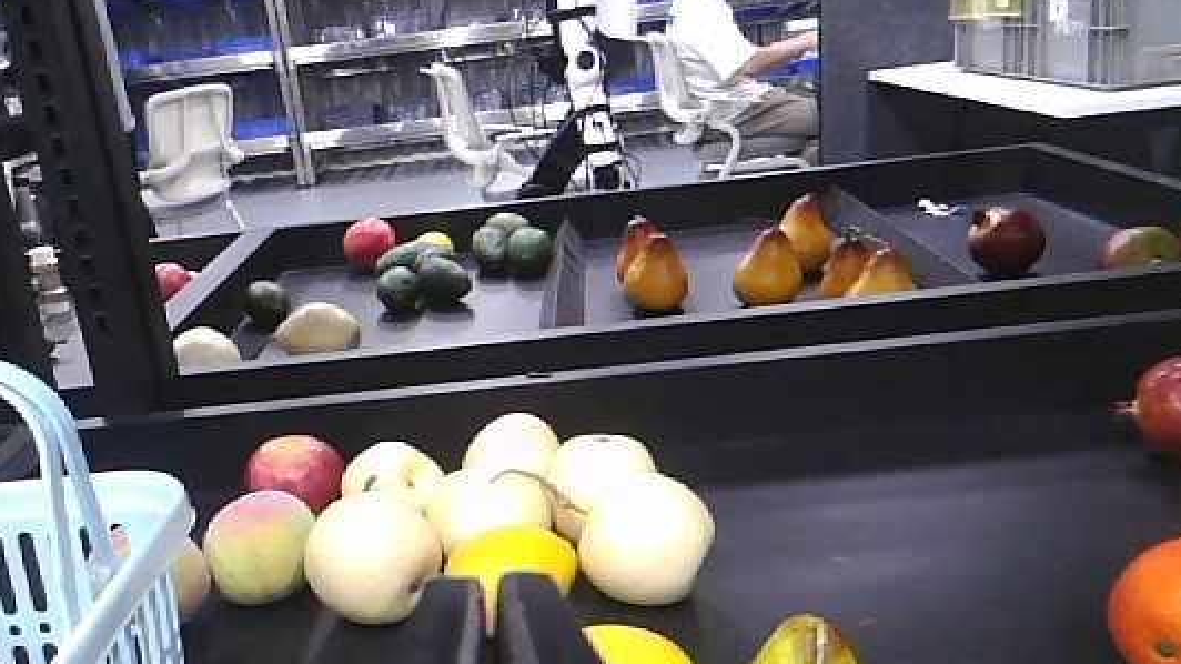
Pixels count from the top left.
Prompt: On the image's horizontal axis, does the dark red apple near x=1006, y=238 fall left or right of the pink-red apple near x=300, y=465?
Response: Right.

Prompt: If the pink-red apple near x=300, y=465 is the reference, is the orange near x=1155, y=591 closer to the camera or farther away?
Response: Closer.

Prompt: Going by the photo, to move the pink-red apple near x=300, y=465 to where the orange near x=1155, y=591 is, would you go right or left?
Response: Right.

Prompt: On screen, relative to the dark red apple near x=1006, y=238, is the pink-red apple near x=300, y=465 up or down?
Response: Down.

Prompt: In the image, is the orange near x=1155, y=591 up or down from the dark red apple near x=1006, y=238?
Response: Down.

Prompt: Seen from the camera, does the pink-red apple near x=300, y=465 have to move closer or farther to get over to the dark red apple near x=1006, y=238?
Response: Farther.

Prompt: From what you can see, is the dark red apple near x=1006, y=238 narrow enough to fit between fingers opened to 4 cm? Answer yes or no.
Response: No.

